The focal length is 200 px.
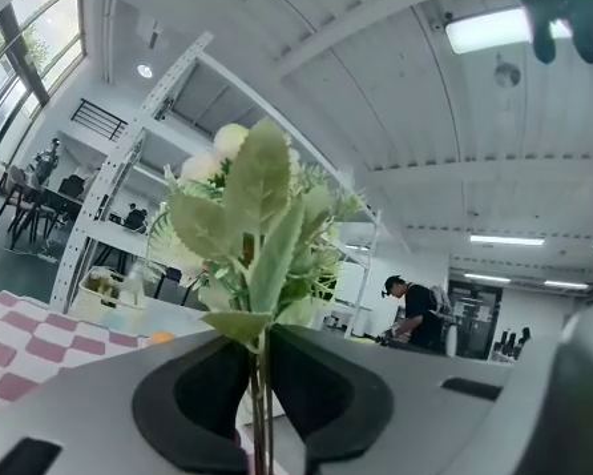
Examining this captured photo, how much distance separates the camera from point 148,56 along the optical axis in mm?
2851

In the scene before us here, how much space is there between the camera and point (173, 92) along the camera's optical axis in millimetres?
867

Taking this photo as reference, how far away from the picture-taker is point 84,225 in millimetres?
408

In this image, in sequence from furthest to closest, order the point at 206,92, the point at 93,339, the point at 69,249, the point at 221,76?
the point at 206,92 > the point at 221,76 > the point at 69,249 > the point at 93,339

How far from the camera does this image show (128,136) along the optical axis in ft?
1.565

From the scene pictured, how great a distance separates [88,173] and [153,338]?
6311 millimetres

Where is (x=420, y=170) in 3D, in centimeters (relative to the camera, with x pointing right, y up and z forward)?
(160.7, 81.9, 236.8)

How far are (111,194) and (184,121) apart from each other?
698mm

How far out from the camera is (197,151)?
67.0 cm

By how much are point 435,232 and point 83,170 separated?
28.907 feet

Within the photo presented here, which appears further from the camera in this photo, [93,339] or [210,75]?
[210,75]

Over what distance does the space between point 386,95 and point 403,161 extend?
1.021m

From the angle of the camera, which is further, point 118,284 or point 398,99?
point 398,99

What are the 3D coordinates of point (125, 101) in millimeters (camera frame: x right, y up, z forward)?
(-4673, 3932, 3684)

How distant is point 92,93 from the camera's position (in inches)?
114.95

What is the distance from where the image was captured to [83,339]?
0.284m

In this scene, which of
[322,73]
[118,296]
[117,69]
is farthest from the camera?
[117,69]

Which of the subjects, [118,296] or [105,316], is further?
[118,296]

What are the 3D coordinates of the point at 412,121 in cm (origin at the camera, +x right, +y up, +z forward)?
(124.6, 116.4, 182.1)

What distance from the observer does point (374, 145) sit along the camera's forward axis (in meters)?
2.366

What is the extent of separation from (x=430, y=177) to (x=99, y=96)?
25.223ft

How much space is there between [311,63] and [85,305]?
2.278m

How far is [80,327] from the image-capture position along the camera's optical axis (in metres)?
0.311
